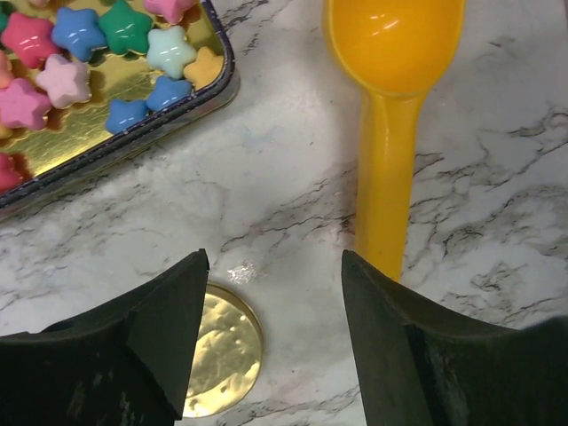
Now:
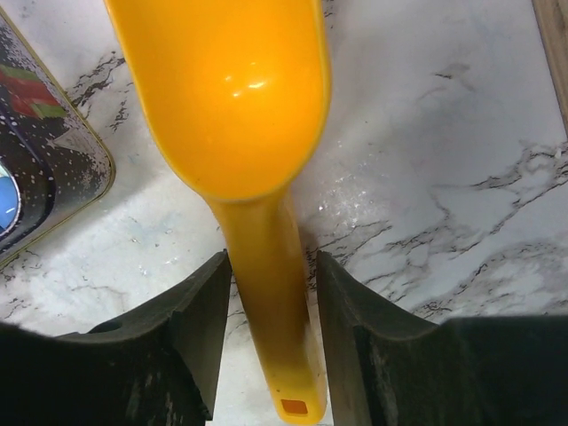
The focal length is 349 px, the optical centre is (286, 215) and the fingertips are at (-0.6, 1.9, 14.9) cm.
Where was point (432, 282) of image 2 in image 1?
[470, 209]
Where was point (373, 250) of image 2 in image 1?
[427, 176]
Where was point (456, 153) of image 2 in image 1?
[498, 105]
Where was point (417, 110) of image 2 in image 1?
[473, 68]
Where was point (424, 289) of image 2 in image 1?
[463, 214]
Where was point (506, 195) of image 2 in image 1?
[532, 144]
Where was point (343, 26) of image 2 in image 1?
out of view
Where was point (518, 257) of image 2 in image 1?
[538, 196]
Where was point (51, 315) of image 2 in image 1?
[163, 202]
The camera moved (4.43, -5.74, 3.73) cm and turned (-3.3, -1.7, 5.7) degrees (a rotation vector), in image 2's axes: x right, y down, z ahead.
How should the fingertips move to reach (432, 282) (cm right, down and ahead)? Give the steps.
Same point in image 1: (470, 209)
Lens distortion: small
With the camera's turn undone = (470, 209) rotated by (3.3, 1.7, -5.7) degrees = (482, 169)
Disparity in y = 169 - 282 = -113 px
Pixels from centre = 169 - 215 = -46 px
Depth = (focal length × move down - pixels from centre × move ahead) / disparity = (349 × (-5.74) - (-46) × 3.73) / (-113) = (-2003.26 - (-171.58)) / (-113) = -1831.68 / (-113) = 16.2 cm
Right of the camera = (x - centre x) × depth / focal length = (432 - 286) × 16.2 / 349 = 6.8 cm
Down from the camera = (y - centre y) × depth / focal length = (282 - 215) × 16.2 / 349 = 3.1 cm
Offset = (right, down, depth) - fingertips = (6.8, 3.1, 16.2) - (-0.6, 1.9, 14.9) = (7.4, 1.2, 1.3) cm
Would closing now pinch that exact spot? no
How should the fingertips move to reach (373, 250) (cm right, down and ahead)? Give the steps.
Same point in image 1: (427, 176)
Lens distortion: small
With the camera's turn undone = (427, 176) rotated by (3.3, 1.7, -5.7) degrees = (435, 140)
Disparity in y = 140 - 250 = -110 px
Pixels from centre = 140 - 215 = -75 px
Depth = (focal length × move down - pixels from centre × move ahead) / disparity = (349 × (-5.74) - (-75) × 3.73) / (-110) = (-2003.26 - (-279.75)) / (-110) = -1723.51 / (-110) = 15.7 cm
Right of the camera = (x - centre x) × depth / focal length = (373 - 286) × 15.7 / 349 = 3.9 cm
Down from the camera = (y - centre y) × depth / focal length = (250 - 215) × 15.7 / 349 = 1.6 cm
Offset = (right, down, depth) - fingertips = (3.9, 1.6, 15.7) - (-0.6, 1.9, 14.9) = (4.5, -0.3, 0.8) cm
Would closing now pinch that exact spot? maybe
